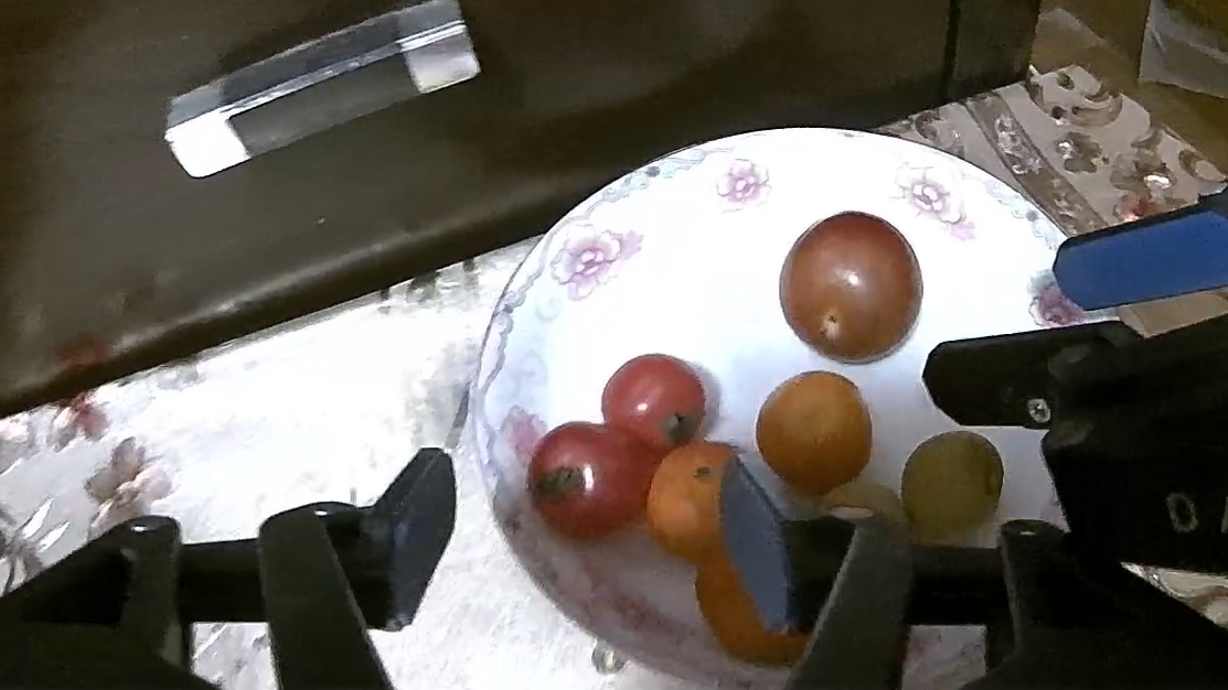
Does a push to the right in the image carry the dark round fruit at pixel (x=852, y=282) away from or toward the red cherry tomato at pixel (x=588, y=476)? Away from
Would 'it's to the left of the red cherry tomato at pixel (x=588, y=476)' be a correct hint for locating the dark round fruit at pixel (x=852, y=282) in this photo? No
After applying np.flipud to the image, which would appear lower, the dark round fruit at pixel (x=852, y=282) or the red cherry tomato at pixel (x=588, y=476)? The dark round fruit
